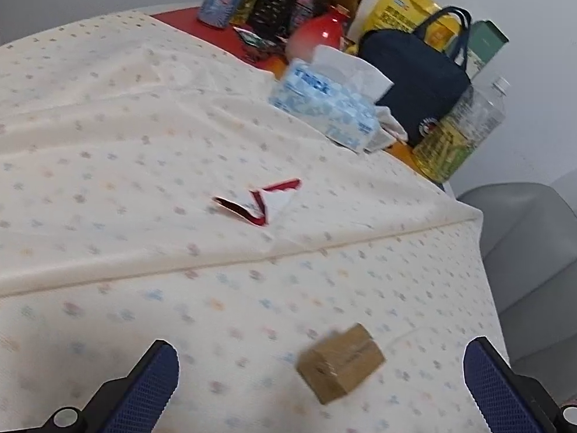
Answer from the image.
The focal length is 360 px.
Input: So how far away from us is the small brown box in this picture?
Output: The distance from the camera to the small brown box is 7.9 inches.
Input: Can you estimate how long the small brown box is?
Output: In the real world, the longest dimension of the small brown box is about 2.0 inches.
